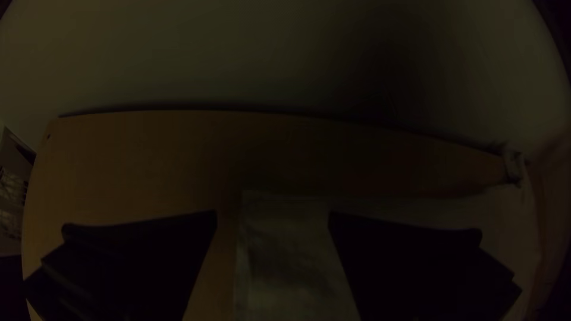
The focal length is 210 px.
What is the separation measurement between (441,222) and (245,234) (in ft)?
0.52

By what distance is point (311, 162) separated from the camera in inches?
5.56

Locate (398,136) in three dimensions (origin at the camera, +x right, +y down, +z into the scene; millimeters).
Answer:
(111, -23, 157)

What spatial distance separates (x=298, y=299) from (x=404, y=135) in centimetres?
15.9

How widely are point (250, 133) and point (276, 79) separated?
47mm

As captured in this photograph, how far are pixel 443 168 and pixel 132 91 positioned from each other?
304 millimetres

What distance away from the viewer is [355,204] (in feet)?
0.43

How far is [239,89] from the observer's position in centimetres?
16.0

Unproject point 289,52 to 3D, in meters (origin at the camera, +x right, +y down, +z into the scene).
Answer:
(0.012, -0.076, 0.127)

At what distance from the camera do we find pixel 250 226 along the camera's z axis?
12.1cm

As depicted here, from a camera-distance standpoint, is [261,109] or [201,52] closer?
[201,52]

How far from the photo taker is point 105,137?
14.0cm

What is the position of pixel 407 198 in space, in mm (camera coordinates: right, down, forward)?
(104, 28, 133)

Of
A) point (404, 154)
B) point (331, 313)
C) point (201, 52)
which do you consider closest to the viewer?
point (331, 313)

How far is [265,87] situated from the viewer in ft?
0.52

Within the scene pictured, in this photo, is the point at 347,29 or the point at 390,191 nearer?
the point at 347,29

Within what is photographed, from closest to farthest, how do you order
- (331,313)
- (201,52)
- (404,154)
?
1. (331,313)
2. (201,52)
3. (404,154)

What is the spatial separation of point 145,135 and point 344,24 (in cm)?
16.6

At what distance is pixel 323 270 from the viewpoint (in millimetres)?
112

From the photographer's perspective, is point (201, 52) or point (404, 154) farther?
point (404, 154)

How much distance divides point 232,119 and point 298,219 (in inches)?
3.43

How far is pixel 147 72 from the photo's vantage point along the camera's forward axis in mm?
136

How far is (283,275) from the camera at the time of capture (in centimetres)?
10.9
